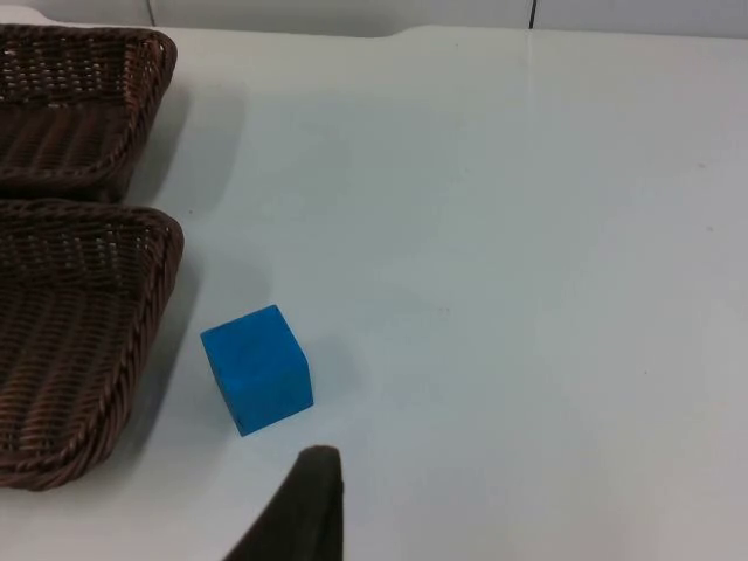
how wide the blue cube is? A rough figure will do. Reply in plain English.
The blue cube: about 2 inches.
